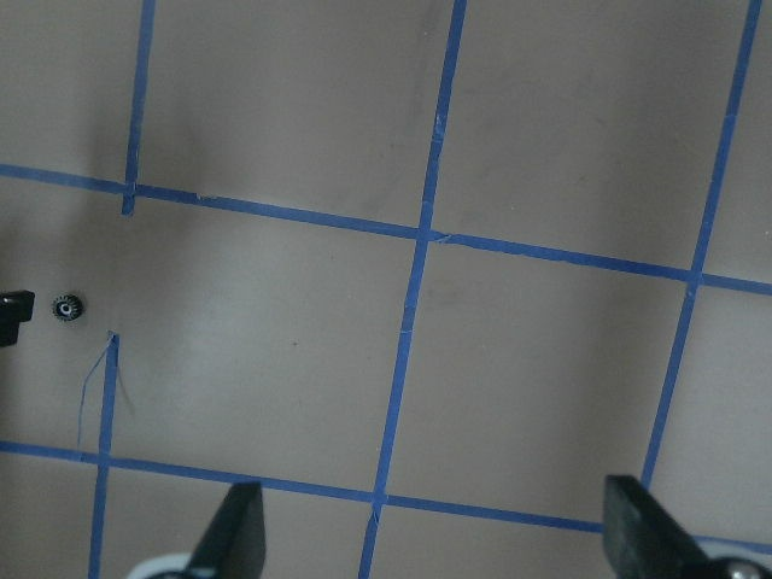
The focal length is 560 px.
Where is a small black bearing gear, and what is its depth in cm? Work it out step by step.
Location: (68, 306)
Endpoints: (53, 311), (82, 304)
Size in pixels = sqrt((82 - 53)^2 + (311 - 304)^2) = 30 px
Real size: about 2.5 cm
Distance = focal length * real size / size in pixels = 560 * 2.5 / 30 = 46.7 cm
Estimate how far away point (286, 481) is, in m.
0.502
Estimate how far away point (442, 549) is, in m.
0.514
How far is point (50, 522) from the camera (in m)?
0.503
